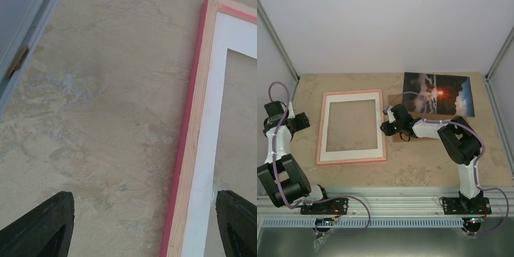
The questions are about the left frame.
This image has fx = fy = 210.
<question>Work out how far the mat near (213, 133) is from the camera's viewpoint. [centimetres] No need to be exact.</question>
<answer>24 centimetres</answer>
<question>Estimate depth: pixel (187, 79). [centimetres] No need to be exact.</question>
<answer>25 centimetres</answer>
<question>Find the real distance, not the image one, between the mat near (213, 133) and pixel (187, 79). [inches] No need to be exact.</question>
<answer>3 inches</answer>
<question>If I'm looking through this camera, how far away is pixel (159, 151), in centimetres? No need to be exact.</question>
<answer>23 centimetres</answer>
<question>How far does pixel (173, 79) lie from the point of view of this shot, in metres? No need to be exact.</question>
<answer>0.25 metres</answer>
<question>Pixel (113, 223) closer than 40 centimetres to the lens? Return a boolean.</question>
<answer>true</answer>
